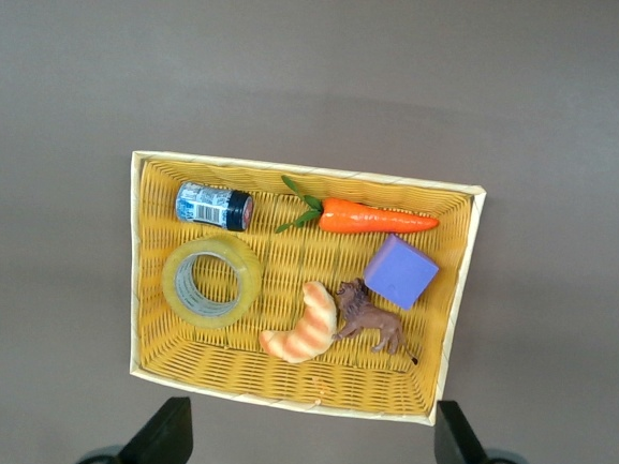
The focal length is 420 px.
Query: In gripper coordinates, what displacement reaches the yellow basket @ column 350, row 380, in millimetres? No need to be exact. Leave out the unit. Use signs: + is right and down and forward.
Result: [21, 143, 363]
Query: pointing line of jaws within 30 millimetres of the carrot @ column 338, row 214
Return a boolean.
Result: False
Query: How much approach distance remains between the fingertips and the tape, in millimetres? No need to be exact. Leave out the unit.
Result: 354
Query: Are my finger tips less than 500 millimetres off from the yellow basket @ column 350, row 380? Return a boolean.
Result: True
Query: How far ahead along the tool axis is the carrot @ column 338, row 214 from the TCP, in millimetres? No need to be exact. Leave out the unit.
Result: 330
